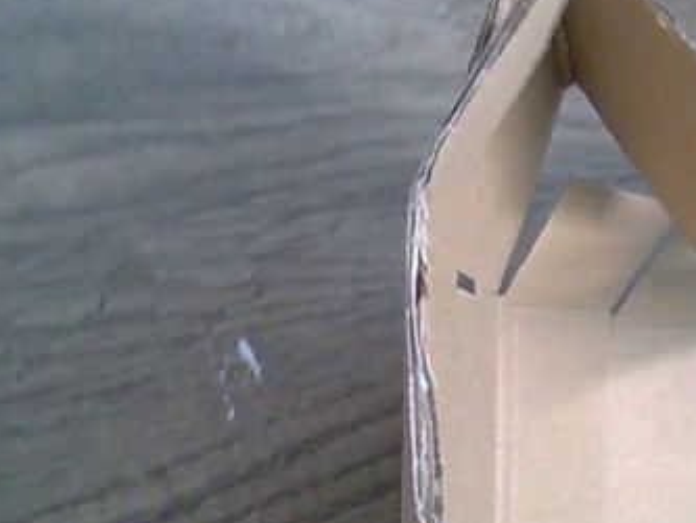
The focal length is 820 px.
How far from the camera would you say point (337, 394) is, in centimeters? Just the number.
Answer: 24.5
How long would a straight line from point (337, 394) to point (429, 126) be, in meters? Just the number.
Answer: 0.114
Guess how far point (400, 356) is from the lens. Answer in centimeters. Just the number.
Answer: 26.1
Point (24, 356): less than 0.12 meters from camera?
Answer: No
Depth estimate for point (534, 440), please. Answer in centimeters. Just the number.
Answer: 24.1
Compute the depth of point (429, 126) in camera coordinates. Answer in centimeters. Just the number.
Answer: 30.7
